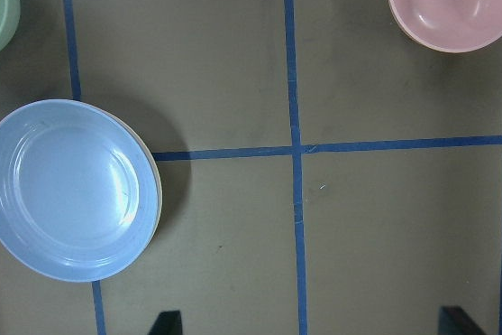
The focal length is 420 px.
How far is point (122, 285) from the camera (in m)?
0.506
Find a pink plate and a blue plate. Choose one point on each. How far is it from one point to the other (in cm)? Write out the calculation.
Pink plate: at (456, 0), depth ≈ 44.0 cm
Blue plate: at (73, 181), depth ≈ 48.1 cm
Offset across the image ≈ 46.4 cm
Depth offset = 48.1 − 44.0 = 4.1 cm
Distance = √(offset across the image² + depth offset²) = √(46.4² + 4.1²) = 46.6 cm
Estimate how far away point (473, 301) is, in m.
0.495
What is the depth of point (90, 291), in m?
0.509
